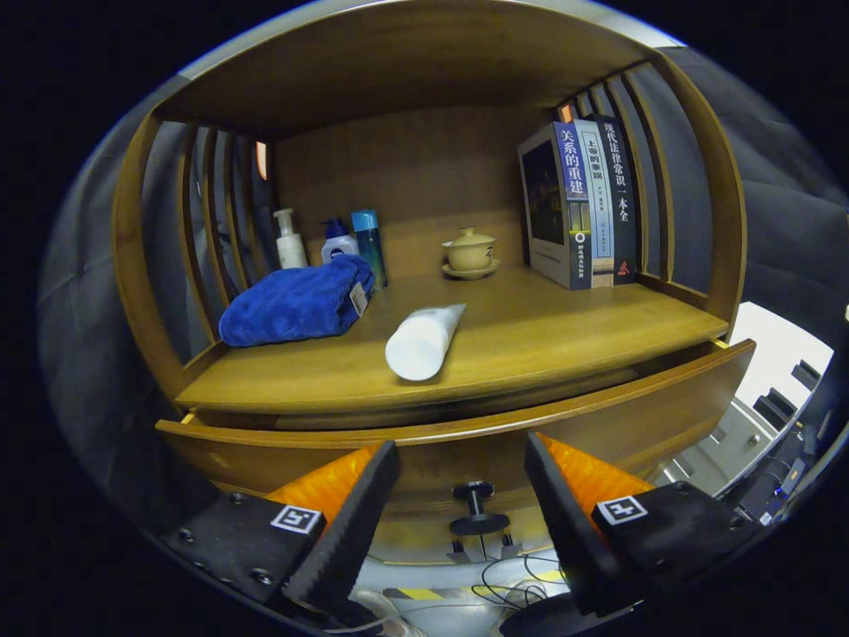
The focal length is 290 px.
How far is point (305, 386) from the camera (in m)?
0.203
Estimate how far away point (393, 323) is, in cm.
31.0
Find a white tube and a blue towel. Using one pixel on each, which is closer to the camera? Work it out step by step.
White tube: pixel (417, 343), depth ≈ 17.8 cm
Blue towel: pixel (295, 306), depth ≈ 27.5 cm
Comparison: 17.8 < 27.5
Closer: white tube
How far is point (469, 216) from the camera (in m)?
0.509
